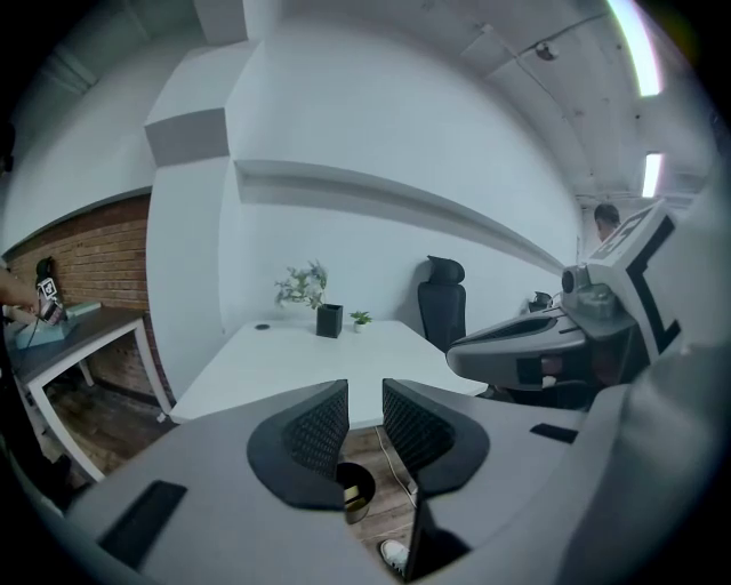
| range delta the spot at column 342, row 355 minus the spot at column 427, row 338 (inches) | -13.6 |
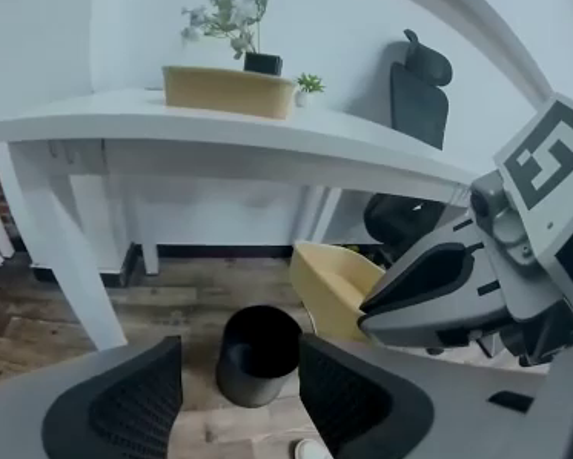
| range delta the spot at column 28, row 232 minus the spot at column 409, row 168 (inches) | 10.4 |
